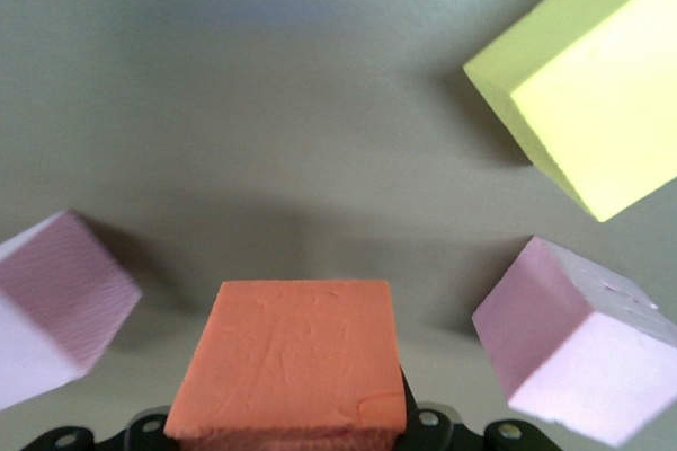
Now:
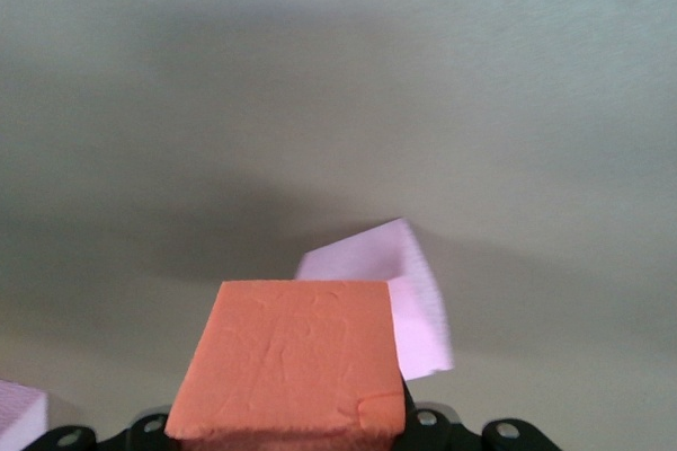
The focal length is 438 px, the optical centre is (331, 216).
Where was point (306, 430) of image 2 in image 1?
moved
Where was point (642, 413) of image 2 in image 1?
hidden
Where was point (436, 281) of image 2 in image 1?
[127, 279]
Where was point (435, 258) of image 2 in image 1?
[116, 254]
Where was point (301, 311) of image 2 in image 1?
moved
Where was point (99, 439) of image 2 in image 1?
on the gripper
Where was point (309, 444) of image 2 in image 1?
moved
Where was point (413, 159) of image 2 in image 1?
[47, 143]
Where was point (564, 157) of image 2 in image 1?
[209, 131]
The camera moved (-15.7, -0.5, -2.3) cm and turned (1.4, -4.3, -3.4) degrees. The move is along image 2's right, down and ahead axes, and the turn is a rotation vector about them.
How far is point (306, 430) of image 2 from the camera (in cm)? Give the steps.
Same point in image 1: it moved, so can't triangulate
Depth ~ 10.1 cm
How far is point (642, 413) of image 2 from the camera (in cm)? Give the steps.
Same point in image 1: hidden, so can't triangulate
Depth ~ 28.7 cm
